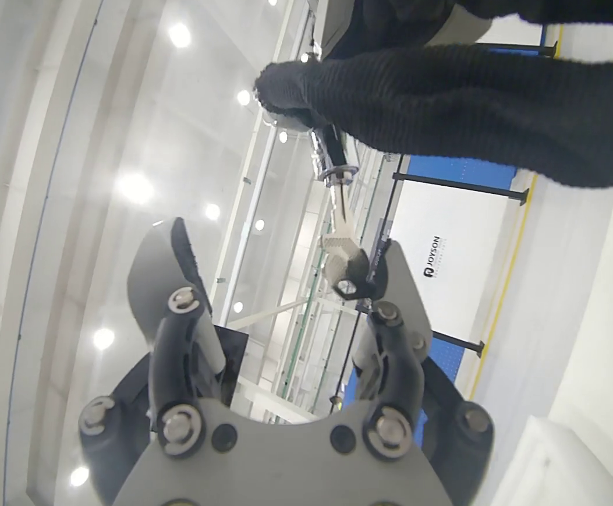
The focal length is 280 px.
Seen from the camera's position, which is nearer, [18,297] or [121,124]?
[18,297]

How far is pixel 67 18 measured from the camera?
193.4cm

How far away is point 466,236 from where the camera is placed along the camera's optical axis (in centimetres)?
264.6

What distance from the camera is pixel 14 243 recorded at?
1.923 metres

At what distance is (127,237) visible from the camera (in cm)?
283.9

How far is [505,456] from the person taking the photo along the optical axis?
1663mm

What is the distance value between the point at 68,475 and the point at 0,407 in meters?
1.153

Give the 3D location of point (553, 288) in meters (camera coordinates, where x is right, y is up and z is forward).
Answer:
(1.511, -0.218, 1.735)

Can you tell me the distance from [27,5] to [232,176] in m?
2.653

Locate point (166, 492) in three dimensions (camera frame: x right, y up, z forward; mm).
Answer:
(-26, -46, 50)

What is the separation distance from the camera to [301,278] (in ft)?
18.125

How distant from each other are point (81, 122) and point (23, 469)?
3.270 meters

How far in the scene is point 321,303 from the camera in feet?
17.666

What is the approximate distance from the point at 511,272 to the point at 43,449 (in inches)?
186.99

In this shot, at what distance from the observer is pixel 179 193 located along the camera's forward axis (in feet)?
10.816

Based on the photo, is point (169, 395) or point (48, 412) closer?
point (169, 395)

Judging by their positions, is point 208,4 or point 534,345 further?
point 208,4
